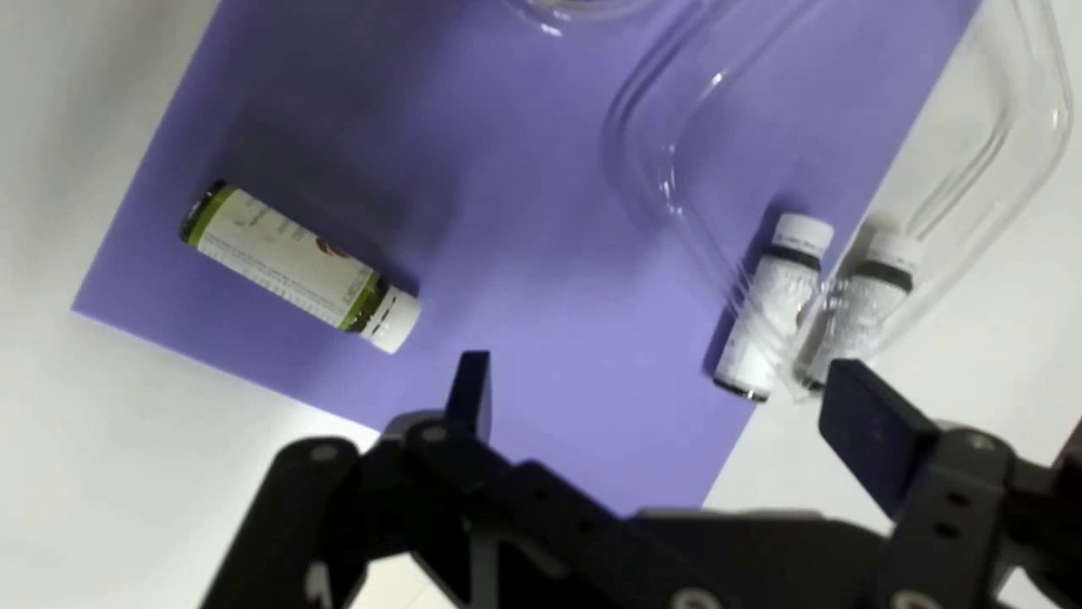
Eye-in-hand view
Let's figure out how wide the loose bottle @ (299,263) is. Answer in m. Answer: 0.024 m
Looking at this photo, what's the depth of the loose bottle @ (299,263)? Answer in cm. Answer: 20.3 cm
